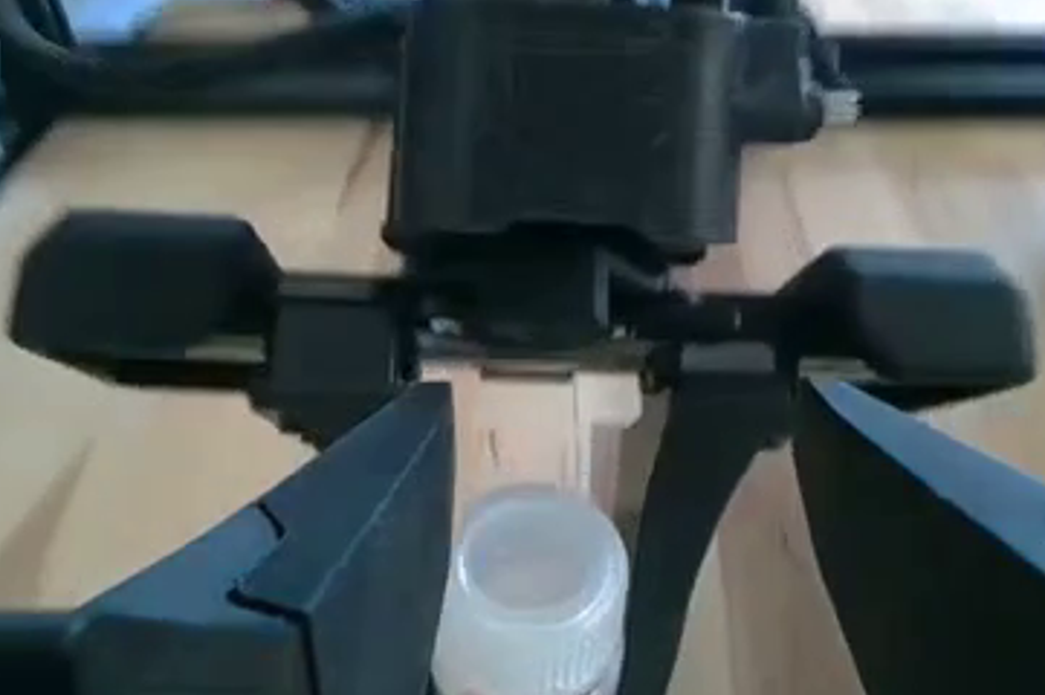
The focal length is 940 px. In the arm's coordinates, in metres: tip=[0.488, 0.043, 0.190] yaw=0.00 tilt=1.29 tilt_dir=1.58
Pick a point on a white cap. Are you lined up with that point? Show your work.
White cap: pixel (528, 641)
Going straight down, the gripper lands at: (631, 667)
Offset right in the image ≈ -0.015 m
Offset up in the image ≈ 0.000 m
Image right, in the arm's axes = (cos(yaw), sin(yaw)) = (cos(0.00), sin(0.00)) = (1.000, 0.000)
Image up, in the arm's axes = (-sin(yaw), cos(yaw)) = (0.000, 1.000)
Move = offset right × image right + offset up × image up = -0.015 × (1.000, 0.000) + 0.000 × (0.000, 1.000) = (-0.015, 0.000) m
Goal = tip + move = (0.488, 0.043) + (-0.015, 0.000) = (0.473, 0.043) m
Length of the move = √((-0.015)² + 0.000²) = 0.015 m
Lined up (within 0.02 m)? 0.015 < 0.02, so yes
